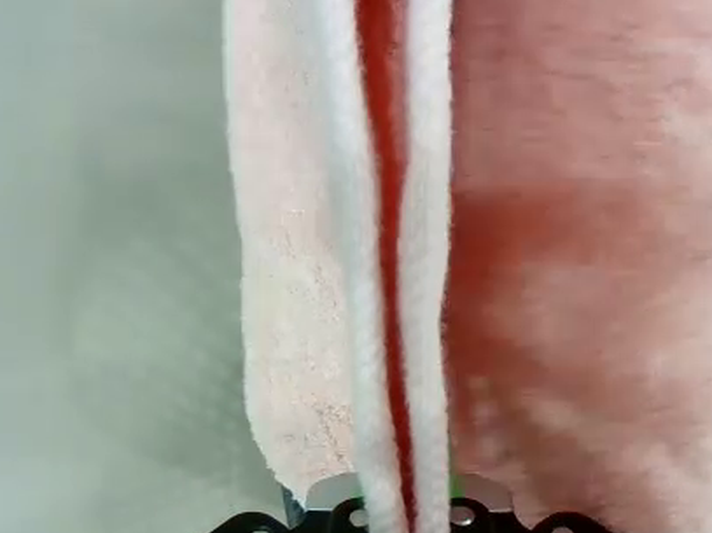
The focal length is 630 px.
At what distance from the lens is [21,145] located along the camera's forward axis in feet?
1.414

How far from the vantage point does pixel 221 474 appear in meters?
0.550

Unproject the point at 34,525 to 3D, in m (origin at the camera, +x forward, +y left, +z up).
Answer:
(0.504, 0.302, -0.238)

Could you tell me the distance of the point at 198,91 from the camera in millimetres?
464

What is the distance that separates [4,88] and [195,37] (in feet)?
0.501

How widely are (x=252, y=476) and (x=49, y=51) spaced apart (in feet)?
1.327

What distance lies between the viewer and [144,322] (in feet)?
1.624

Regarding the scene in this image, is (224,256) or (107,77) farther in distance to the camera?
(224,256)

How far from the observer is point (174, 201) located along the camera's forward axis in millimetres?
479

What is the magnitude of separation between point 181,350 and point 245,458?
12.2cm

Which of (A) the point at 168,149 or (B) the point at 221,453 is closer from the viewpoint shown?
(A) the point at 168,149

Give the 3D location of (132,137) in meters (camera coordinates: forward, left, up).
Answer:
(0.456, 0.171, 0.099)

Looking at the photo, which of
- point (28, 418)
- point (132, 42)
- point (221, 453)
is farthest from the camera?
point (221, 453)

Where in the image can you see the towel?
(399, 301)

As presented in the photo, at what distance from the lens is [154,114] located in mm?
458

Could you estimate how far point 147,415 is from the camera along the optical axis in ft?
1.688

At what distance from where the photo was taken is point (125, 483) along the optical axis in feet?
1.717

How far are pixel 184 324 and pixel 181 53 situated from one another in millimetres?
216
